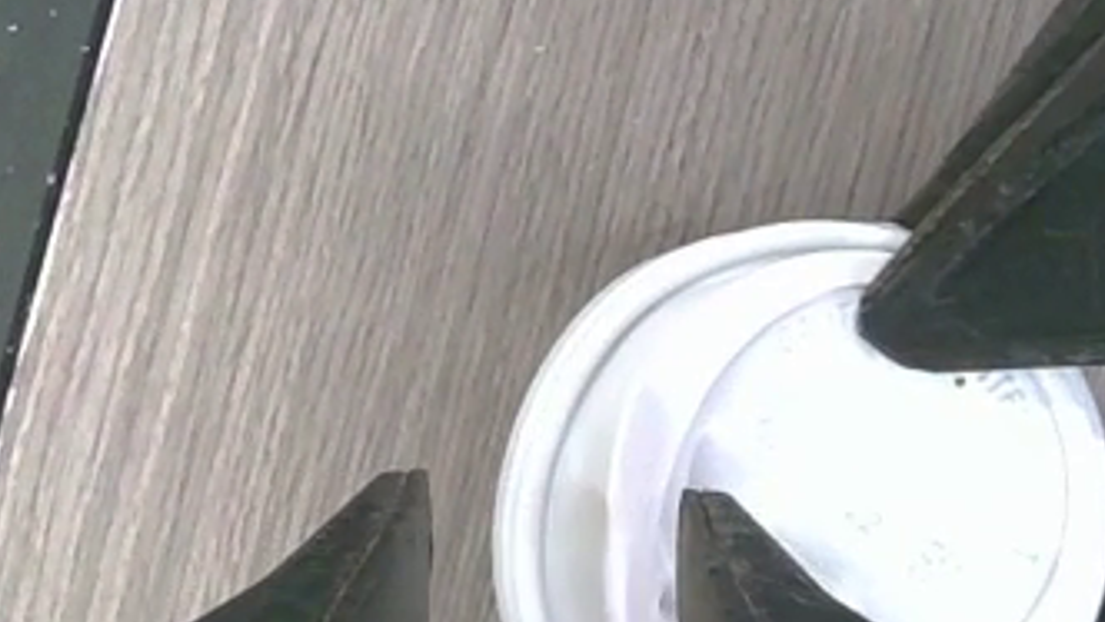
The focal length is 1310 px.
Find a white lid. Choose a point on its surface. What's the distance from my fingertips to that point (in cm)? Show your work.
Where the fingertips would meet: pixel (546, 522), depth ≈ 14.9 cm
White lid: pixel (850, 460), depth ≈ 18.1 cm
Forward = object depth - fingertip depth = 18.1 - 14.9 = 3.2 cm
Right of the fingertips ≈ 4.2 cm
Down from the fingertips ≈ -0.5 cm
Total distance = sqrt(forward^2 + right^2 + down^2) = sqrt(3.2^2 + 4.2^2 + (-0.5)^2) = 5.3 cm
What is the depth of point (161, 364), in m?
0.262
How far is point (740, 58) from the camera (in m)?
0.276
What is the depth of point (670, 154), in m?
0.275
